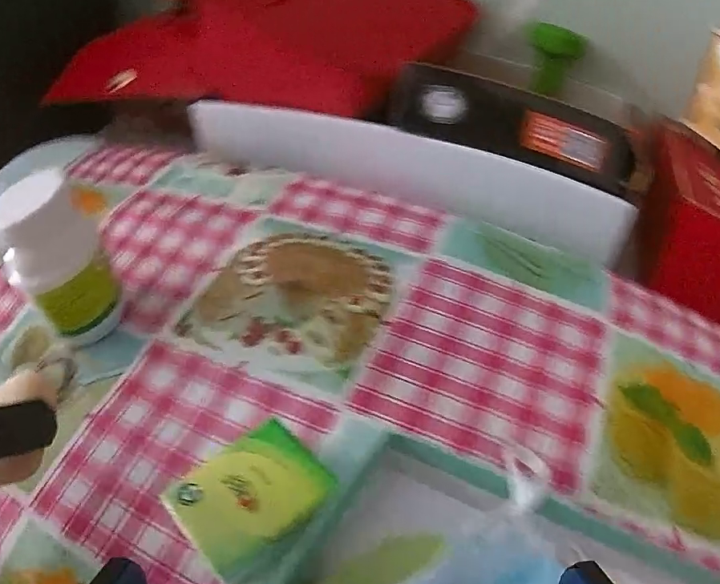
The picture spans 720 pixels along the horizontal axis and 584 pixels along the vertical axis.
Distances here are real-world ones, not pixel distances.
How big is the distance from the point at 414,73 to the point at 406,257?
6.16 inches

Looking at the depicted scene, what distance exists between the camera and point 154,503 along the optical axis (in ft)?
0.651

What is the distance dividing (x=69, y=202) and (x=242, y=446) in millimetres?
158

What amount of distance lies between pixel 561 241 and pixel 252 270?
0.234 metres

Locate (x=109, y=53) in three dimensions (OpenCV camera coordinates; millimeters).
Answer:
(-324, -348, 554)

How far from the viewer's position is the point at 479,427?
0.230m

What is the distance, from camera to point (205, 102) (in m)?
0.451

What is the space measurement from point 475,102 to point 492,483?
11.16 inches

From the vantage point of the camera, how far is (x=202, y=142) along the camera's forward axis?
47.6 cm

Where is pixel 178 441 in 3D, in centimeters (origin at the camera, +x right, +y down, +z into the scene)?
(-9.0, 7.1, 22.4)

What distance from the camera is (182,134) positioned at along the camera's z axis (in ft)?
2.109

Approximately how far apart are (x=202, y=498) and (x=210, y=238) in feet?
0.664

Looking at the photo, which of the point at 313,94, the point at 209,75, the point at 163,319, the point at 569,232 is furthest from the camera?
the point at 209,75

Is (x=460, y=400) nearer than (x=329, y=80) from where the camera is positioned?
Yes

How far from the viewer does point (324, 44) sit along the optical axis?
0.381 metres

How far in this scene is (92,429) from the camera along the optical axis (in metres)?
0.227

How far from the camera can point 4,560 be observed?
17.0 centimetres

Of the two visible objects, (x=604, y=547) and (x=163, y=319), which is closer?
(x=604, y=547)

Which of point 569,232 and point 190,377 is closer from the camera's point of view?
point 190,377

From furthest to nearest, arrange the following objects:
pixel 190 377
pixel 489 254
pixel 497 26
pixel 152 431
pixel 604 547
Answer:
1. pixel 497 26
2. pixel 489 254
3. pixel 190 377
4. pixel 152 431
5. pixel 604 547

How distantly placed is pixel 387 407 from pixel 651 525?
0.147 m

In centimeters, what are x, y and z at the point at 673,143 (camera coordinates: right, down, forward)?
(32.0, -17.7, 42.8)

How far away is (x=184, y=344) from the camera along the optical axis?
0.881ft
